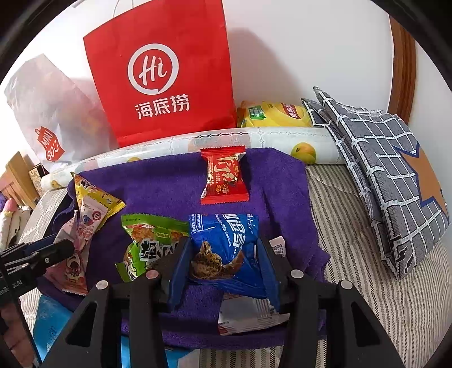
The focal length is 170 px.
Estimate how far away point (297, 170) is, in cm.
19.5
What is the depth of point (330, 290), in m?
0.064
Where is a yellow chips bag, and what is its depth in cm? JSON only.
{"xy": [277, 115], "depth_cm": 27.0}
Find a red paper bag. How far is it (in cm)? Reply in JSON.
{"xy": [161, 71], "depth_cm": 18.8}
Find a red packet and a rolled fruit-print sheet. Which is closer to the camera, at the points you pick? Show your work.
Red packet: pixel (225, 178), depth: about 19.6 cm
Rolled fruit-print sheet: pixel (282, 139), depth: about 21.9 cm
Comparison: 19.6 < 21.9
Answer: red packet
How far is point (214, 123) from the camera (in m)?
0.249
